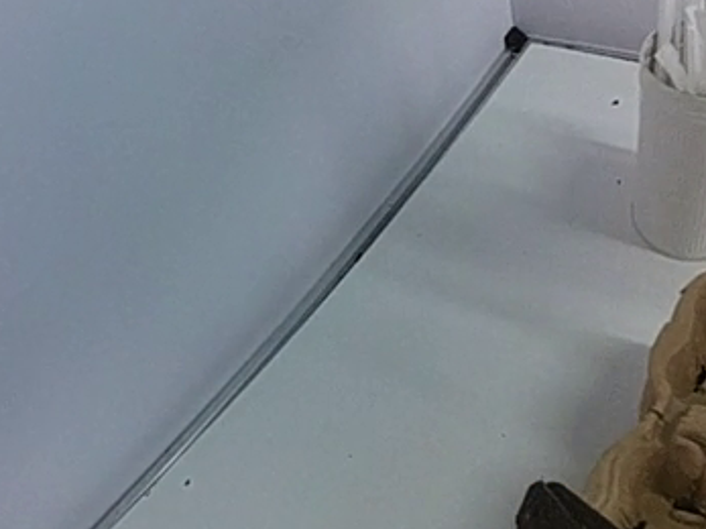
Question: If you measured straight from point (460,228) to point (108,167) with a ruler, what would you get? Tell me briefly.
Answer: That's roughly 319 mm.

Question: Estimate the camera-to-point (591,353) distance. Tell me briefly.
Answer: Somewhere near 487 mm.

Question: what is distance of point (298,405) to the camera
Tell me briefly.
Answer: Looks like 512 mm.

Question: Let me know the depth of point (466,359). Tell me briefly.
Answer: I'd estimate 510 mm.

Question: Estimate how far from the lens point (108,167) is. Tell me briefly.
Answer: Looks like 396 mm.

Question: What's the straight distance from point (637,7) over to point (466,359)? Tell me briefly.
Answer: Close to 465 mm.

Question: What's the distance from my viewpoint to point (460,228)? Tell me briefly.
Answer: I'd say 603 mm.

